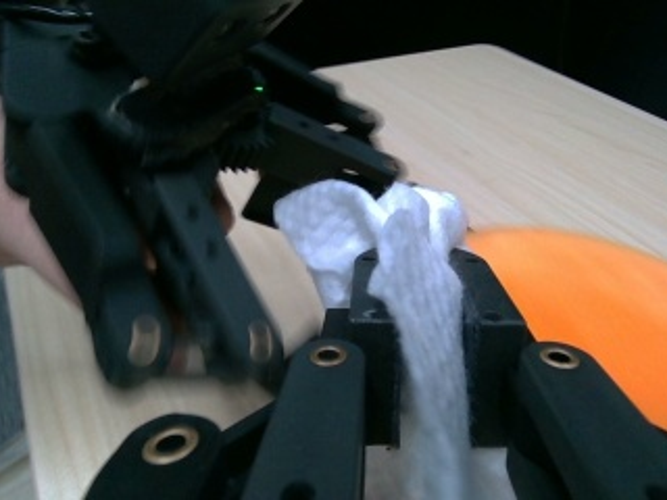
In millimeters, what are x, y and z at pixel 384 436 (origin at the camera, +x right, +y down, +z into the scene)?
(9, 32, 77)

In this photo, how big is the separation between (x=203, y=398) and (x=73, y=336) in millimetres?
80

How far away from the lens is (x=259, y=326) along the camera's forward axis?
0.105m

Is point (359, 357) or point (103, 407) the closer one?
point (359, 357)

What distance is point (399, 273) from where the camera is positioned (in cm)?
7.7

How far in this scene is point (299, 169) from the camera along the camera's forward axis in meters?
0.142

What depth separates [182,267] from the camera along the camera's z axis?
0.370 feet

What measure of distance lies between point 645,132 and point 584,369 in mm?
498

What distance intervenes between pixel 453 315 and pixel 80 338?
0.222 m

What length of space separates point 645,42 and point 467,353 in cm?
167.0

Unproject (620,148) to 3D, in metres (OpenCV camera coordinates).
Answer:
(0.275, -0.097, 0.412)

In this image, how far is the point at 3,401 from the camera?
3.137ft

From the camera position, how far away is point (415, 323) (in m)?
0.076

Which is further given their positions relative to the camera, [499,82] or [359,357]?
[499,82]

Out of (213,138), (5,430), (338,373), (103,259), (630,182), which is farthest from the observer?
(5,430)

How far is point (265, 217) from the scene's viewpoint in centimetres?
17.4

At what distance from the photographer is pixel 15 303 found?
0.257 m

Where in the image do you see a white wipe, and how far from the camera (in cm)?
(403,259), 7.8 cm
